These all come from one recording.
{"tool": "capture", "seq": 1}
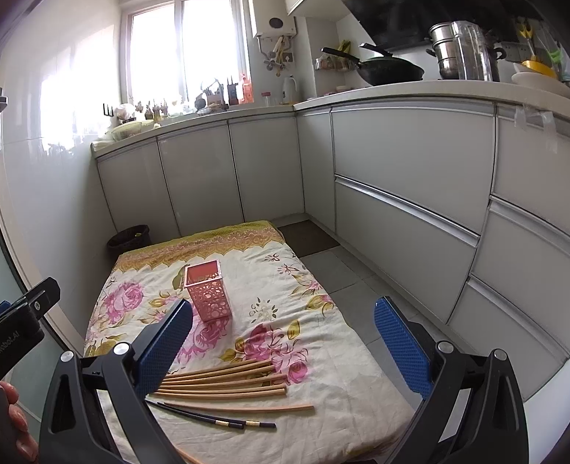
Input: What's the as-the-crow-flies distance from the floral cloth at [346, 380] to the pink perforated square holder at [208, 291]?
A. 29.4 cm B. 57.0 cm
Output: A. 29.4 cm
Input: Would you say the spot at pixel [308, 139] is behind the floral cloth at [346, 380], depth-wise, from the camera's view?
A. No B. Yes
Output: B. Yes
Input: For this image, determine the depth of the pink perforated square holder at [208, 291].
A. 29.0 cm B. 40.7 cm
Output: B. 40.7 cm
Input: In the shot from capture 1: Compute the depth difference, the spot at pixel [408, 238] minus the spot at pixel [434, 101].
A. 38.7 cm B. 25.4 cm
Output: B. 25.4 cm
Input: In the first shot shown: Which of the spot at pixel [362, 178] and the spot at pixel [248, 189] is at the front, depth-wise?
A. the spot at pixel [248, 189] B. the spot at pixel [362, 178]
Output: B. the spot at pixel [362, 178]
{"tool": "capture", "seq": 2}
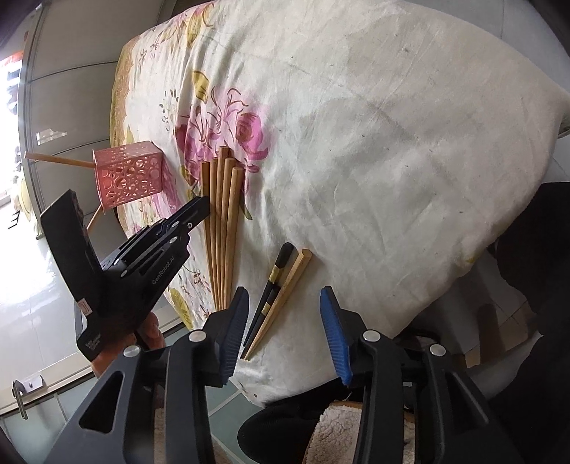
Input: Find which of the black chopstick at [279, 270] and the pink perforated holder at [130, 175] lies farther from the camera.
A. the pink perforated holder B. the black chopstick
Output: A. the pink perforated holder
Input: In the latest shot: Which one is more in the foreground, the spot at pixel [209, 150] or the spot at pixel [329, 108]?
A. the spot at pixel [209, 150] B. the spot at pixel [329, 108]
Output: B. the spot at pixel [329, 108]
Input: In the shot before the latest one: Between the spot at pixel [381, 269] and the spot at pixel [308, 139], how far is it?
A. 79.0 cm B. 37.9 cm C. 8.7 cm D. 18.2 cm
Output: A. 79.0 cm
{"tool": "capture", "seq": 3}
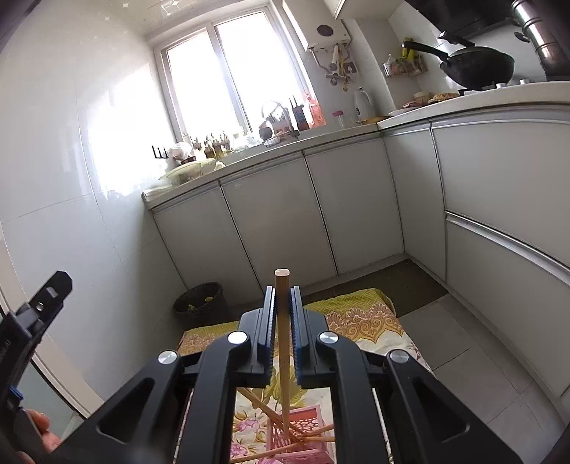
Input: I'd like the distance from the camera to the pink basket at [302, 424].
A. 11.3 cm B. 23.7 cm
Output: B. 23.7 cm
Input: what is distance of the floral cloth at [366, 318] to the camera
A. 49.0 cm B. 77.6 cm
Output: A. 49.0 cm
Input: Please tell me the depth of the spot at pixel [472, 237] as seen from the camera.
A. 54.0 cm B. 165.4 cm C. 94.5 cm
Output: A. 54.0 cm
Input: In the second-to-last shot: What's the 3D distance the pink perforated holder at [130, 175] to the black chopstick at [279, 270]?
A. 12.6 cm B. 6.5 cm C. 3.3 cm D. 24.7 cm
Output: D. 24.7 cm
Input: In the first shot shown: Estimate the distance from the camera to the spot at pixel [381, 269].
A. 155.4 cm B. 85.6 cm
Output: B. 85.6 cm
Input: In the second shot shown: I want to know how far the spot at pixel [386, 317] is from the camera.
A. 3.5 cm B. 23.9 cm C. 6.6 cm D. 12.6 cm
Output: D. 12.6 cm
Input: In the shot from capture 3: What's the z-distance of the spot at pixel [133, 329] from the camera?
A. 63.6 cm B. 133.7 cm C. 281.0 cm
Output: A. 63.6 cm
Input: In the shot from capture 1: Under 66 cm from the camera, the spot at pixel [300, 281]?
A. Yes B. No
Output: A. Yes
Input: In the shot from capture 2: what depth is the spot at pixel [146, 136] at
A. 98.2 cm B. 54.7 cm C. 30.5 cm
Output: C. 30.5 cm
